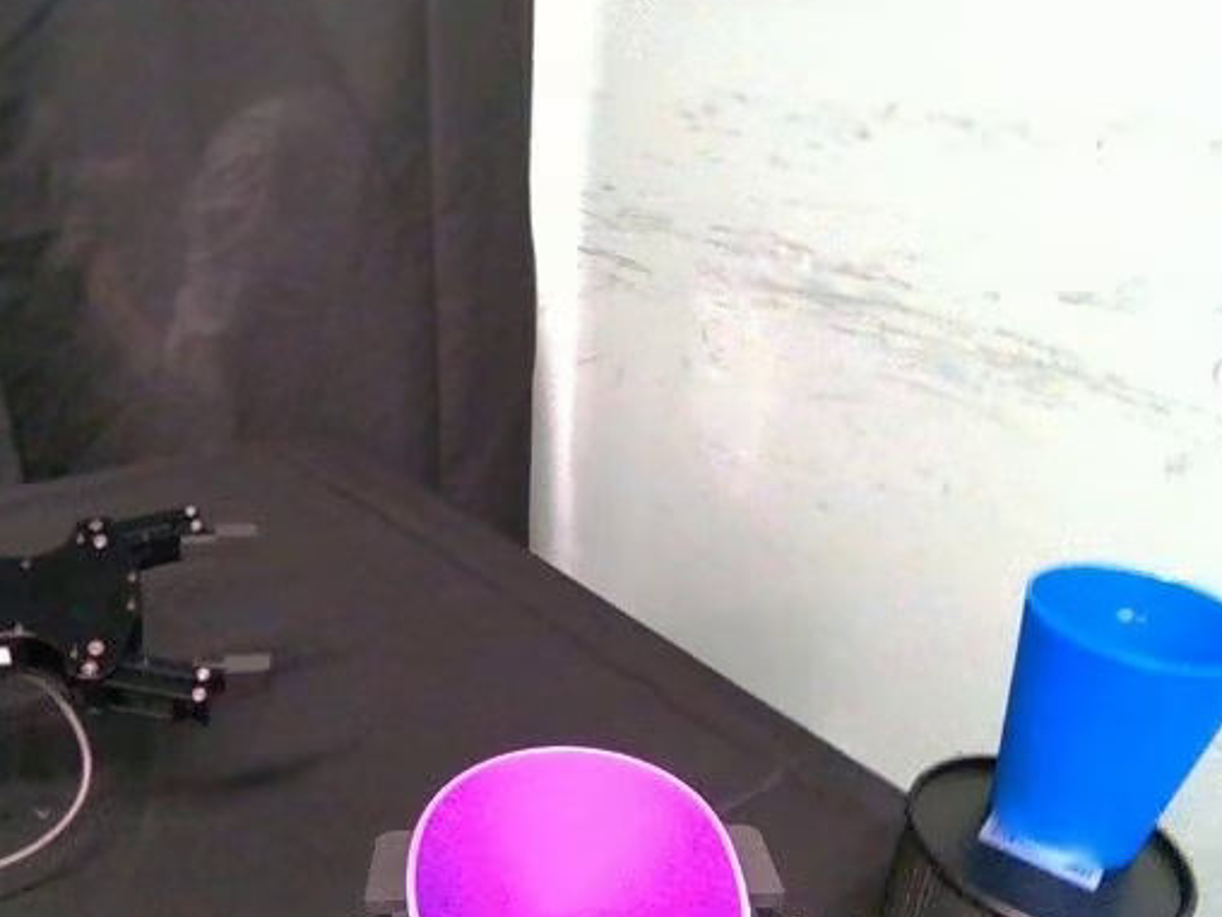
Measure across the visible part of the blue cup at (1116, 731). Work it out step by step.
True span ≈ 9.3 cm
Edges: (1081, 860), (1160, 577)
Span in the image = √((1160 − 1081)² + (860 − 577)²) = 294 px
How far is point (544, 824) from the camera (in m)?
0.167
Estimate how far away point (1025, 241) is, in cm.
61.1
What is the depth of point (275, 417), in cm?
91.0
